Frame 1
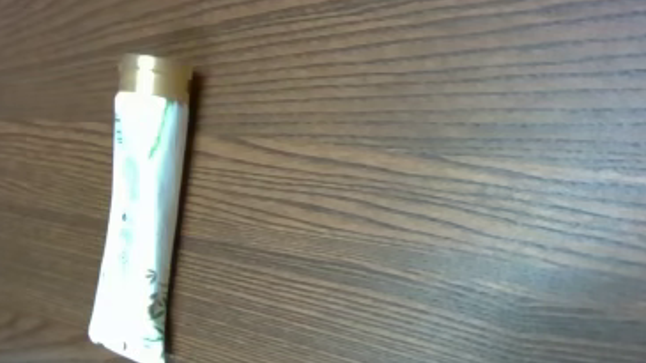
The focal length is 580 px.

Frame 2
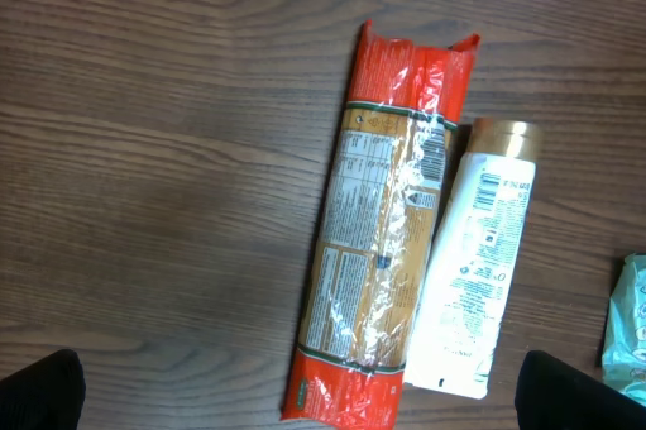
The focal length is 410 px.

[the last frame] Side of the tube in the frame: right.
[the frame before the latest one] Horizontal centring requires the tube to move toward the right.
